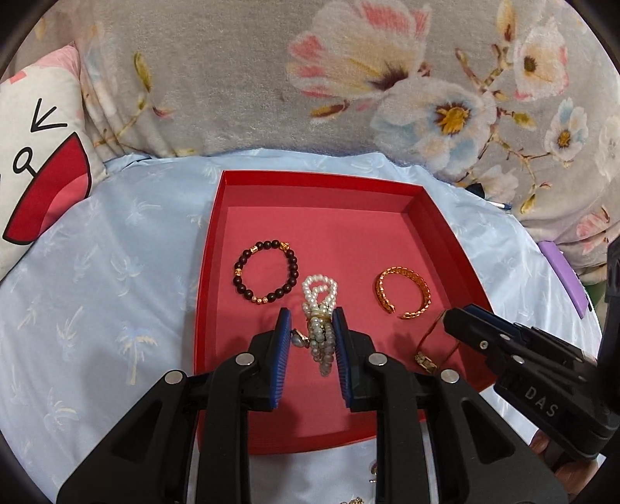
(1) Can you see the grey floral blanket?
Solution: Yes
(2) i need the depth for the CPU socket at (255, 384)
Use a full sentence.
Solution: This image doesn't seem to have a CPU socket in it.
